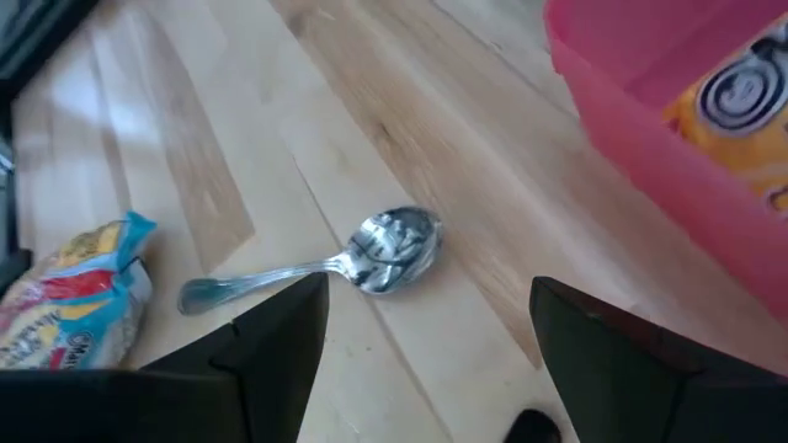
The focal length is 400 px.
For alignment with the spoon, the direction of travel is left.
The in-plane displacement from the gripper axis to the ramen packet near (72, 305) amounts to 7.6 inches left and 2.7 inches down.
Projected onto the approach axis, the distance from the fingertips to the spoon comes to 2.5 inches.
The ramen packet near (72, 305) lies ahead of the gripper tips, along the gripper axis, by 3.8 inches.
